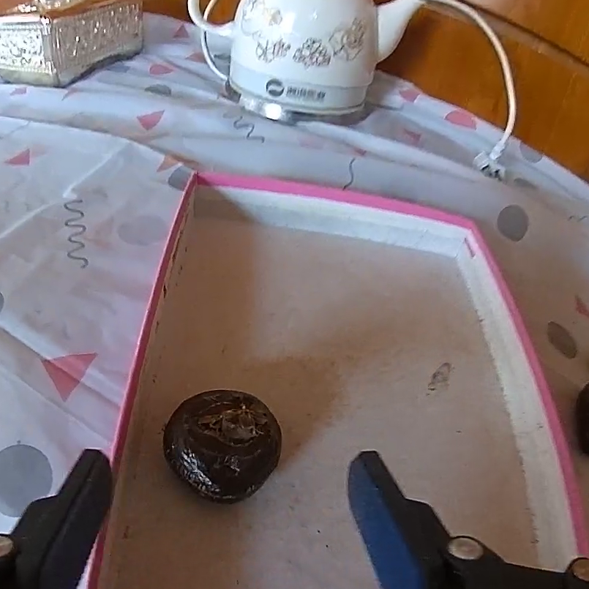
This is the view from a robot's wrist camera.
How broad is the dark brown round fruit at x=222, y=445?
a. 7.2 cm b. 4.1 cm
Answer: b
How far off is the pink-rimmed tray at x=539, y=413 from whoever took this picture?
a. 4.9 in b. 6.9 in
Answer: b
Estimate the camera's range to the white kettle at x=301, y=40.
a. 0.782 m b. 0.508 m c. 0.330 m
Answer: c
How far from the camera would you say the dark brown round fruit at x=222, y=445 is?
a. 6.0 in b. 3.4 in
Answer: a
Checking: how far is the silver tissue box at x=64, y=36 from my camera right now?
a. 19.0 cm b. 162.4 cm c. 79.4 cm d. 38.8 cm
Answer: d
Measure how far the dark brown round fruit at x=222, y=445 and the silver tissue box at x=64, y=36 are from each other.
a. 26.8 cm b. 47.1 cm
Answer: b
